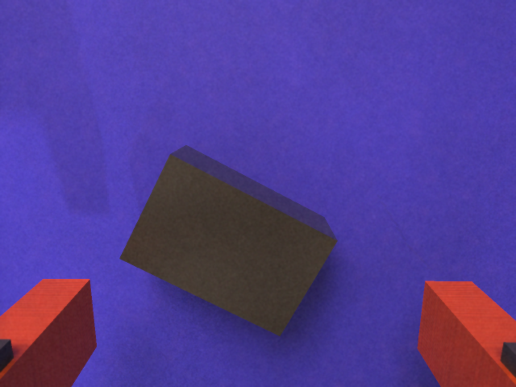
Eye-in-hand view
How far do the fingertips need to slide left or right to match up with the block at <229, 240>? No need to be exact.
left: 8 mm
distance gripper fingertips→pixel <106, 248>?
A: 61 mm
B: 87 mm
A: 61 mm
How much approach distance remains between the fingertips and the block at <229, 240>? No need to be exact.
6 mm
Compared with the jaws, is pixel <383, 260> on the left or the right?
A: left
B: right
B: right
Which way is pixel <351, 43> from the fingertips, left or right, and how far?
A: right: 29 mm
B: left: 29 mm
A: right: 29 mm
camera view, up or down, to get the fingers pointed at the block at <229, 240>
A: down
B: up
B: up
